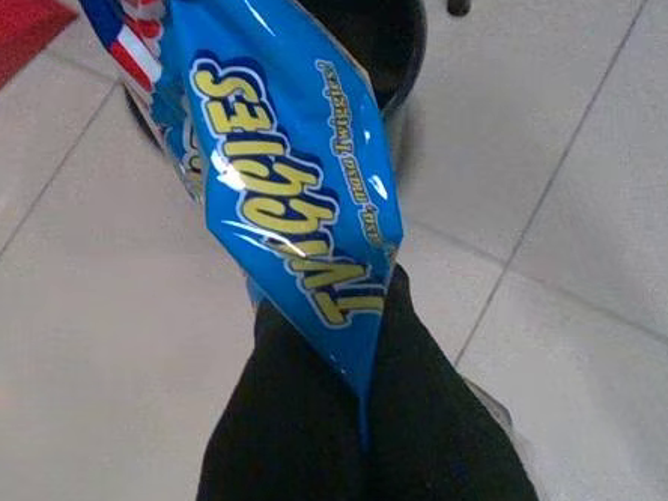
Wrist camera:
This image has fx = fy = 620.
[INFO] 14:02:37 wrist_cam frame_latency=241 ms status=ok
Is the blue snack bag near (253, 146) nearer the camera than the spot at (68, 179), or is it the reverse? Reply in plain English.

It looks like the blue snack bag near (253, 146) is nearer.

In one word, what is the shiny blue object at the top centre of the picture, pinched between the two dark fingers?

Bag

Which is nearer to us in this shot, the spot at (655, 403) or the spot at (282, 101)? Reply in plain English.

The spot at (282, 101).

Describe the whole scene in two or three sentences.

Two black gripper fingers pinch a shiny blue Twiggies bag with yellow lettering. Below is a pale tiled floor, with a dark rounded object partly hidden behind the bag. A patch of red shows in the top left corner.

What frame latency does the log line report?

The log line reports a frame latency of 241 ms.

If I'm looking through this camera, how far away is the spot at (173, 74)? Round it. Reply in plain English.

I'd estimate 0.09 metres.

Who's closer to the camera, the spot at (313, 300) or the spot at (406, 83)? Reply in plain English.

It's the spot at (313, 300).

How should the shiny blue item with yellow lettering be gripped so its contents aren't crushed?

Gently, by its edge

